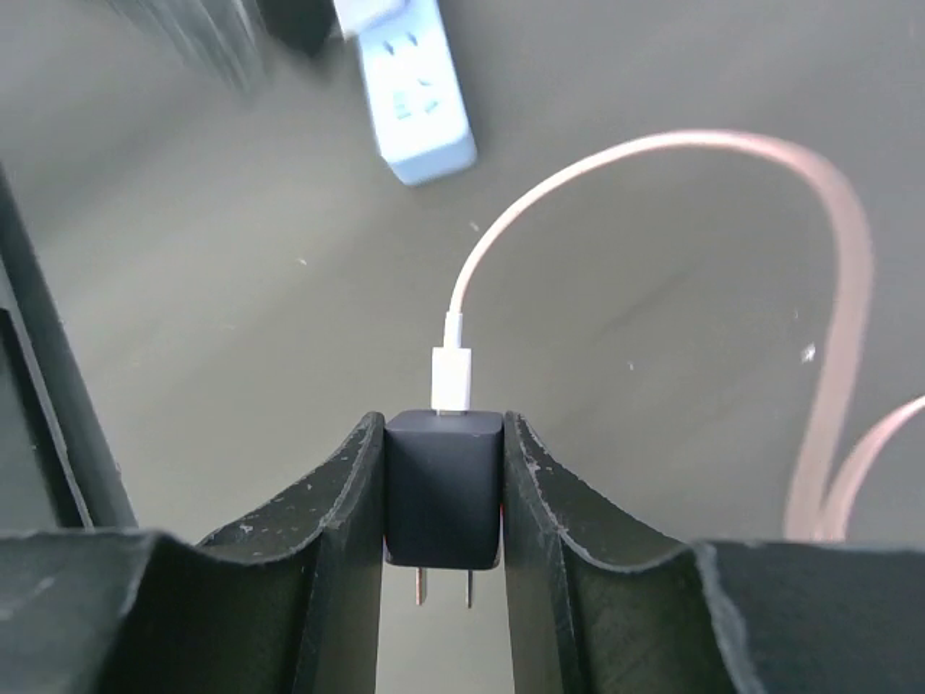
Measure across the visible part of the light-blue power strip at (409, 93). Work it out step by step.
True size ≈ 4.5 cm
Edge pixels: (369, 104), (457, 80)
Apparent size = sqrt((457 - 369)^2 + (104 - 80)^2) = 91 px
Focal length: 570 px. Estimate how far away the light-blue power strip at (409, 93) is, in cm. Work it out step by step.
Distance = focal length * true size / apparent size = 570 * 4.5 / 91 = 28.2 cm
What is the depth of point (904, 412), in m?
0.215
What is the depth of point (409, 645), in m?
0.237
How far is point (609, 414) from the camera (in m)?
0.241
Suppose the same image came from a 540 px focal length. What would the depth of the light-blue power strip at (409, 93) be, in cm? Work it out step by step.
Distance = focal length * true size / apparent size = 540 * 4.5 / 91 = 26.7 cm
